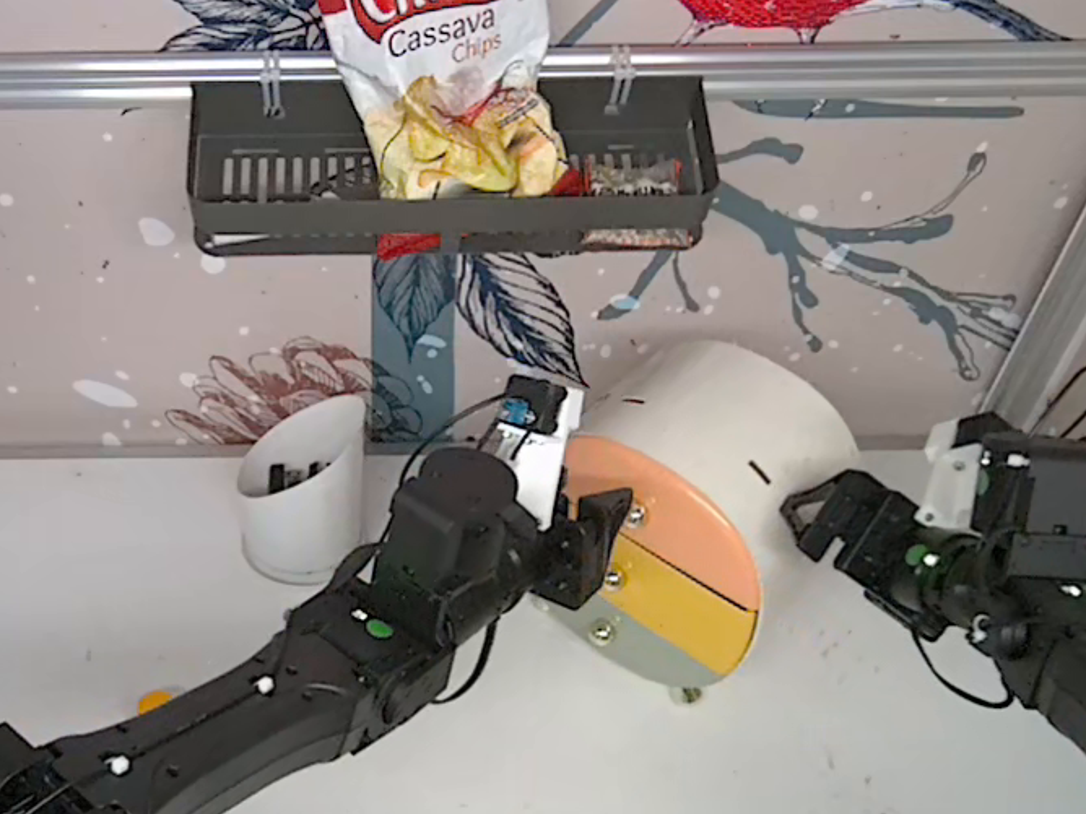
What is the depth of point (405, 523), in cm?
65.0
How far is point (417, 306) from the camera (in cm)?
116.5
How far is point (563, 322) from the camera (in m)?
1.182
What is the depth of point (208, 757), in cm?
54.9
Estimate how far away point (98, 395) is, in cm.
121.9
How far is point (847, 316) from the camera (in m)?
1.181
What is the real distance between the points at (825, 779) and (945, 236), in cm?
52.7
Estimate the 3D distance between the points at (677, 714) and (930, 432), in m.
0.326
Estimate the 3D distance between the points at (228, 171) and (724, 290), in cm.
51.0
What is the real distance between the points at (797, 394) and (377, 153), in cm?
38.1
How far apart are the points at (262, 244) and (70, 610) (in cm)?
39.0
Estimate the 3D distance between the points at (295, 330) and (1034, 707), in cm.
75.7
